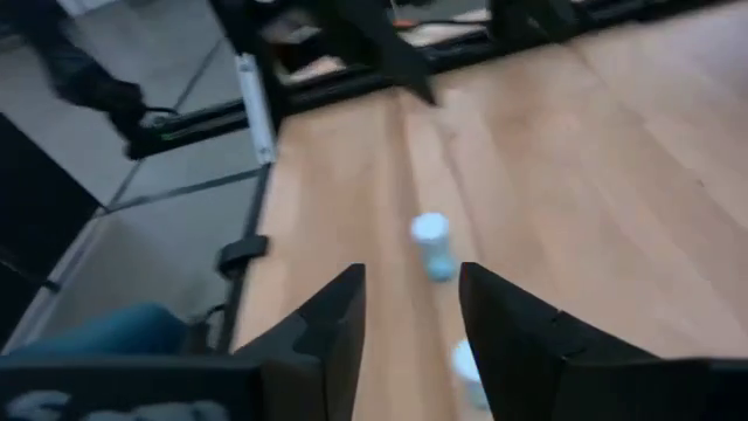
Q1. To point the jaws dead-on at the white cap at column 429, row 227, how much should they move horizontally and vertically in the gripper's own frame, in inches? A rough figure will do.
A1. right: 1 in, down: 2 in

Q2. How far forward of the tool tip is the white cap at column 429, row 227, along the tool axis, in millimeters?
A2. 165 mm

